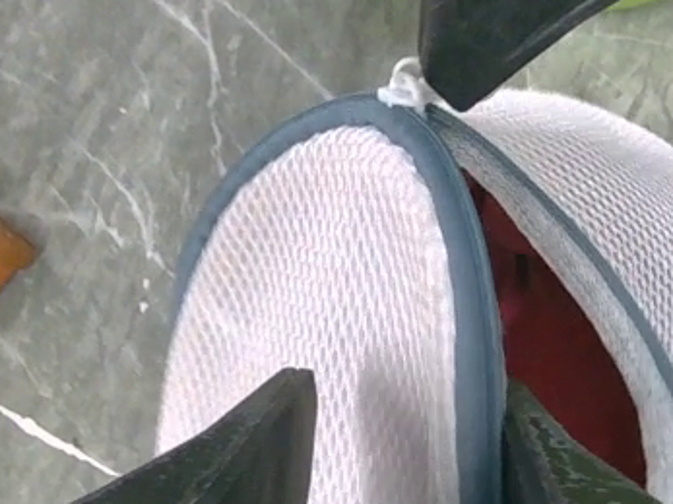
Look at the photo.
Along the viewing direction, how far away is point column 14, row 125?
430 mm
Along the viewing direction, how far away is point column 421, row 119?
162 mm
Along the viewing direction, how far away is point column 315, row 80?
396 mm
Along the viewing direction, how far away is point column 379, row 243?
158 mm
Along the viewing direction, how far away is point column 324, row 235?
170 mm
